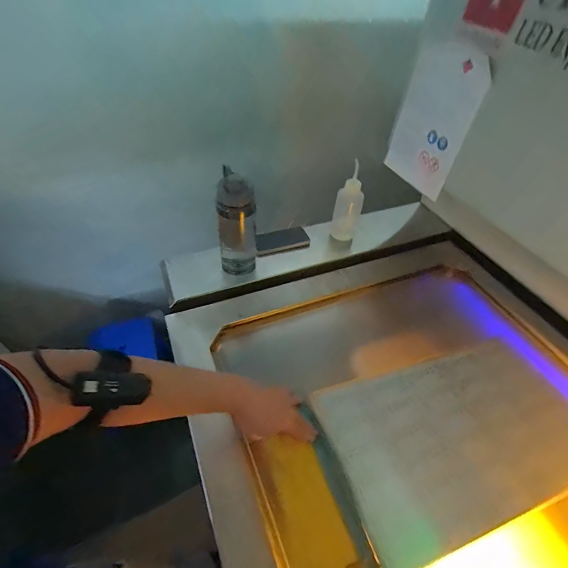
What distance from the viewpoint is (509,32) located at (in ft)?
1.77

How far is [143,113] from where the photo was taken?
0.60 metres

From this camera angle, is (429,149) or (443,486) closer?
(443,486)

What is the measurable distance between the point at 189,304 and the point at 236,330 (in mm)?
122

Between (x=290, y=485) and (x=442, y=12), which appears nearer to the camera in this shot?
(x=290, y=485)

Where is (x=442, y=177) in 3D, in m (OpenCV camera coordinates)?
(0.359, -0.241, 0.729)

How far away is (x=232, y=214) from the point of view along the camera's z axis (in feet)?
2.27

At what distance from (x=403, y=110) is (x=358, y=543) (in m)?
0.85

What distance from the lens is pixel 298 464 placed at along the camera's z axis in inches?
19.71

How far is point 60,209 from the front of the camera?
1.01 meters

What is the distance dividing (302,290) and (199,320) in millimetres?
270

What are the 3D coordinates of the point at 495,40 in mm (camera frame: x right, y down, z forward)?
(366, -421, 558)

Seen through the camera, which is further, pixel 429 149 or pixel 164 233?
pixel 164 233

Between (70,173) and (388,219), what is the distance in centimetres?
95.7

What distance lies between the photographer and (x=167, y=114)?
69.7 centimetres

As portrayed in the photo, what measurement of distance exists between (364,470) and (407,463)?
0.269 ft

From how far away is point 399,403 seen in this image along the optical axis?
654mm

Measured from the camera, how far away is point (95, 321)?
53.91 inches

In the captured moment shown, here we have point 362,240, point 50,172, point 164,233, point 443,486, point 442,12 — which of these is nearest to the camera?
point 443,486

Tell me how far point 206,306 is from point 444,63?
2.320ft

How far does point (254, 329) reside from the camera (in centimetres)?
76.9

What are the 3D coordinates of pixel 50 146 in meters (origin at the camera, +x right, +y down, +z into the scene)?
(-0.538, -0.316, 0.743)

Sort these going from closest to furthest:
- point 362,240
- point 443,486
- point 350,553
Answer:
point 350,553, point 443,486, point 362,240
